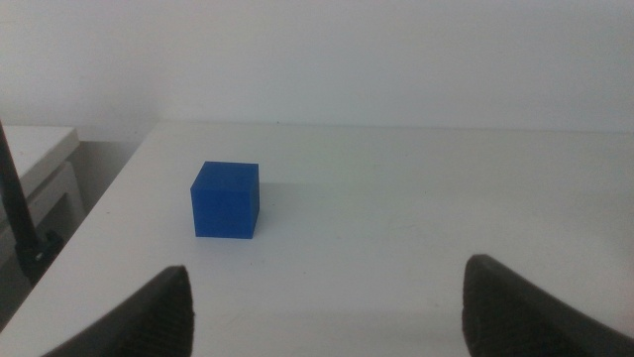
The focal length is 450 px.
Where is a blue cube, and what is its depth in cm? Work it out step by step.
Position in the image: (225, 187)
Edges: (223, 236), (226, 163)
Span in pixels = √((226 − 223)² + (236 − 163)²) = 73 px
Physical span ≈ 6.8 cm
Distance = focal length × physical span / span in pixels = 450 × 6.8 / 73 = 41.9 cm
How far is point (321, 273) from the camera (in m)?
0.377
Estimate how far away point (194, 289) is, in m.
0.358
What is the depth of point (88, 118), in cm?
65.4
